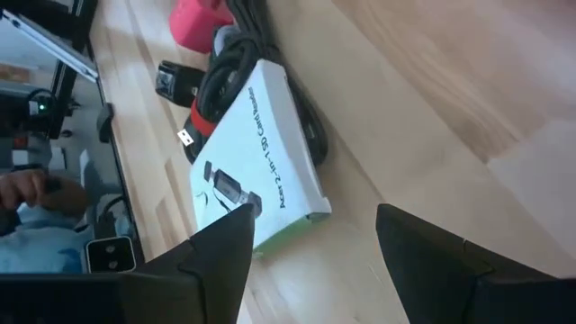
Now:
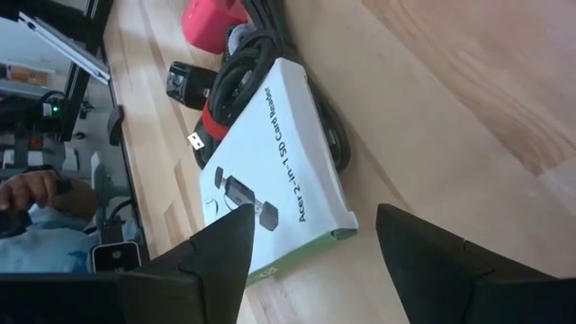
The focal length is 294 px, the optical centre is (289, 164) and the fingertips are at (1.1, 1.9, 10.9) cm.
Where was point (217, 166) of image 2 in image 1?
[206, 161]
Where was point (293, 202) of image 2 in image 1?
[275, 190]
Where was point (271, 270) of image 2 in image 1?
[257, 254]
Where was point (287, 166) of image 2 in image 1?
[269, 158]
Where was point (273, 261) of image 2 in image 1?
[258, 245]
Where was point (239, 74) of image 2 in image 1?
[225, 74]
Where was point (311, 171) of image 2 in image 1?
[290, 163]
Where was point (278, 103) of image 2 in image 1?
[260, 101]
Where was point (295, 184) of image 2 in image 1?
[276, 175]
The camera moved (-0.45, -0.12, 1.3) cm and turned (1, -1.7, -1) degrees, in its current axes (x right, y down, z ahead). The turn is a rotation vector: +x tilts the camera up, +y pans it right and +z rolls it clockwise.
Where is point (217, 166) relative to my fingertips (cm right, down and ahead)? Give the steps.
Match in image 1: (206, 161)
Lens distortion: small
Corrected for the turn = (206, 161) rotated by (-1, 1.7, 1) degrees = (215, 165)
Disparity in x = 215 - 217 = -2 px, too small to triangulate
Depth: about 17.7 cm
Right of the camera = (x - centre x) * depth / focal length = (217 - 289) * 17.7 / 294 = -4.3 cm
Down from the camera = (y - centre y) * depth / focal length = (166 - 164) * 17.7 / 294 = 0.1 cm
Offset = (right, down, depth) - fingertips = (-4.3, 0.1, 17.7) - (1.1, 1.9, 10.9) = (-5.4, -1.8, 6.8) cm
Between the fingers? no
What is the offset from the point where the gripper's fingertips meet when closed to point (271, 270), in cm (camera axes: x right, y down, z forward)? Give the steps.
Match in image 1: (257, 254)
Lens distortion: small, but the point shifts too little to triangulate reliably
Depth: about 13.3 cm
Right of the camera = (x - centre x) * depth / focal length = (271 - 289) * 13.3 / 294 = -0.8 cm
Down from the camera = (y - centre y) * depth / focal length = (270 - 164) * 13.3 / 294 = 4.8 cm
Offset = (right, down, depth) - fingertips = (-0.8, 4.8, 13.3) - (1.1, 1.9, 10.9) = (-1.9, 2.9, 2.4) cm
Between the fingers? no
